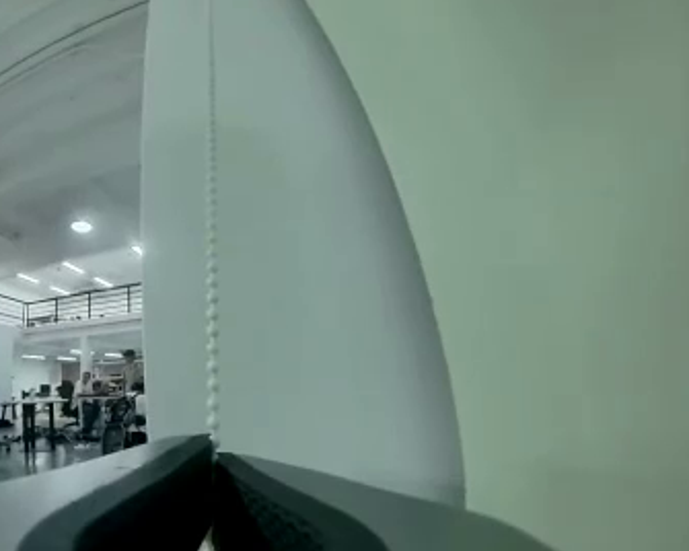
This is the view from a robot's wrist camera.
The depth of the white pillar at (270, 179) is 24.8 centimetres.
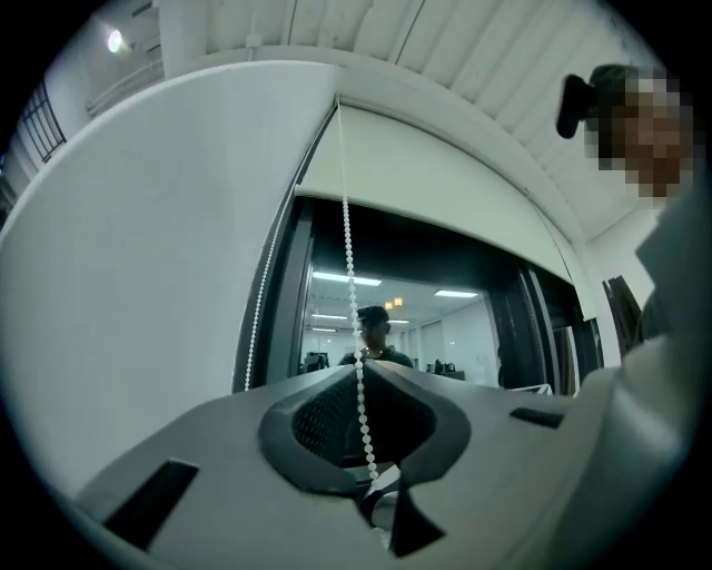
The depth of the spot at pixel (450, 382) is 6.6 centimetres.
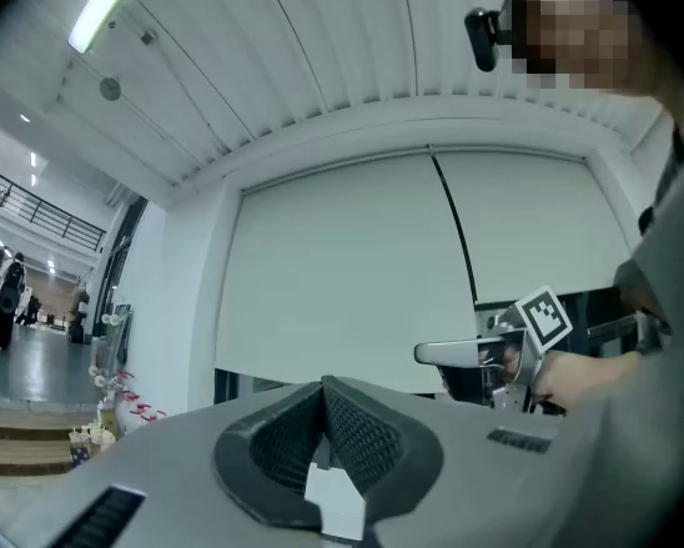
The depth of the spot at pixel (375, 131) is 119.6 centimetres.
